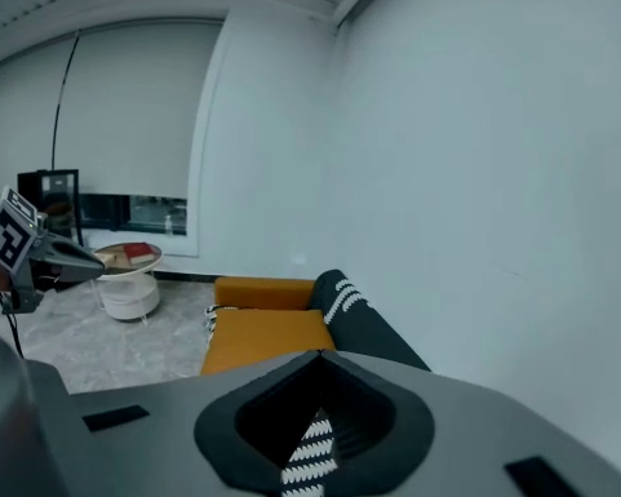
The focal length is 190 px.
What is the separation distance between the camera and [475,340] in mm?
364

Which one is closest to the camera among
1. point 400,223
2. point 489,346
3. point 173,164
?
point 489,346

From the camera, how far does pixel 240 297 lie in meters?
0.969

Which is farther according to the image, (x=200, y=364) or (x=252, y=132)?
(x=252, y=132)

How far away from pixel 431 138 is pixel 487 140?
0.204 m

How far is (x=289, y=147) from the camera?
5.058ft

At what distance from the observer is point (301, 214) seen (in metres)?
1.737

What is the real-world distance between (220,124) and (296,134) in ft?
2.088

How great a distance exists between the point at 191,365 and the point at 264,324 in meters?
0.637

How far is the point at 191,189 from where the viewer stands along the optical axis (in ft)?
4.853

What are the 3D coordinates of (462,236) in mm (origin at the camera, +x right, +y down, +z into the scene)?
(408, -33, 438)

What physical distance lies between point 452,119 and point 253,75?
1.616 meters

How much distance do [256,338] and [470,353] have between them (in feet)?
2.274

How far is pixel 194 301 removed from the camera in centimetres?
144.7

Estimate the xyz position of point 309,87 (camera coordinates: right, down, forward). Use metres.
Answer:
(-0.026, -1.389, 1.404)

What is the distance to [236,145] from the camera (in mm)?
1454

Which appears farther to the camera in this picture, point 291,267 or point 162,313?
point 291,267

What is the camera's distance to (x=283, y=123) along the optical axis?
4.813ft

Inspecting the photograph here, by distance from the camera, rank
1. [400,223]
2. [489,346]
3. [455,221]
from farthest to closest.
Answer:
1. [400,223]
2. [455,221]
3. [489,346]

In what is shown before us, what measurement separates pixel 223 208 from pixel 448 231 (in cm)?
161.2

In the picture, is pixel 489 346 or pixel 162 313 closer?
pixel 489 346

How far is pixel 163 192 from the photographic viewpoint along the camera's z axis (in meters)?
1.502

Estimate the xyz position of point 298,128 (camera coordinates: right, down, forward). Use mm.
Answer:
(-106, -1017, 1503)
